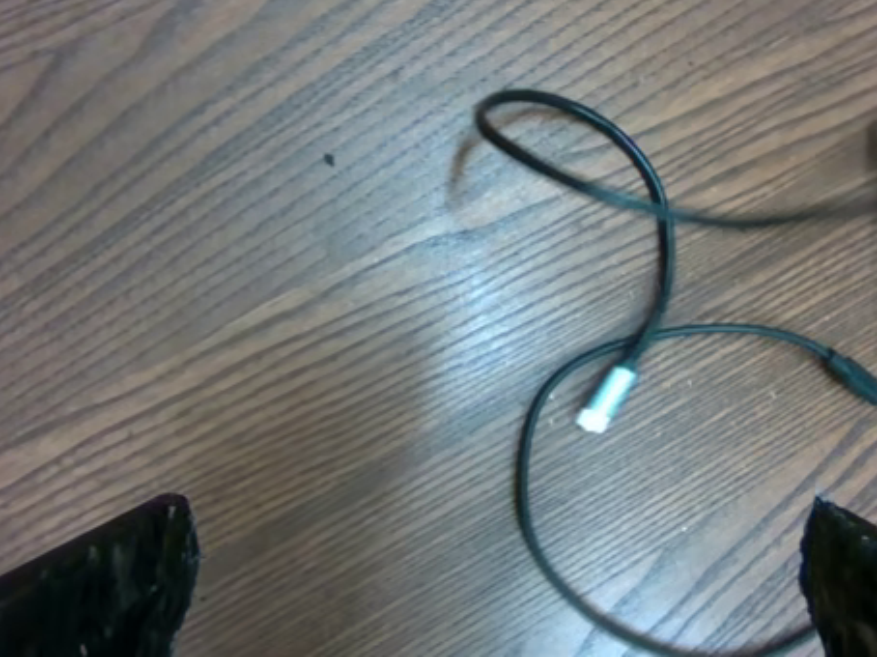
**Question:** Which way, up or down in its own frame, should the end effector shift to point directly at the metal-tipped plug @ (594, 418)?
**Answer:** down

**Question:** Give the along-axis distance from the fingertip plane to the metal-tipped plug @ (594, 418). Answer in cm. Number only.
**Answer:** 14

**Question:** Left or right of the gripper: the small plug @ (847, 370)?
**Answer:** right

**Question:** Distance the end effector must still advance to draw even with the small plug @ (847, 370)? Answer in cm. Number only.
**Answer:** 17

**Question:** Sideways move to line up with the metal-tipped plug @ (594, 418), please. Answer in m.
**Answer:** 0.04 to the right

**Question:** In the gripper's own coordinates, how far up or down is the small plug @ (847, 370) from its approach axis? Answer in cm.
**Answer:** 7 down

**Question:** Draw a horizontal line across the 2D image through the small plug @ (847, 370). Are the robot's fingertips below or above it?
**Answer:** below

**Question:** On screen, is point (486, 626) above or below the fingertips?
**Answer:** below

